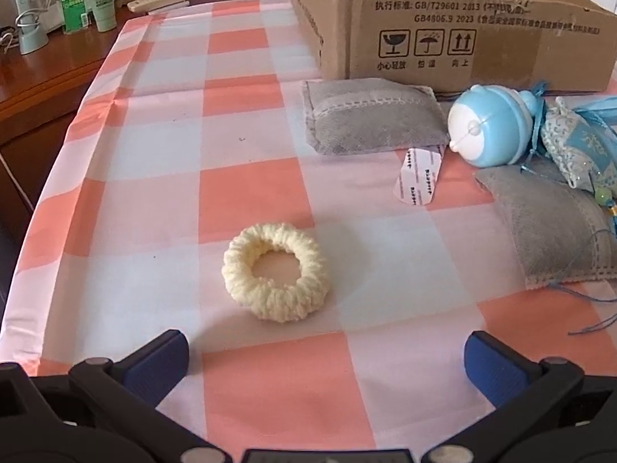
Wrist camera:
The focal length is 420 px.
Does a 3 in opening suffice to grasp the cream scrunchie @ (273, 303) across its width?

Yes.

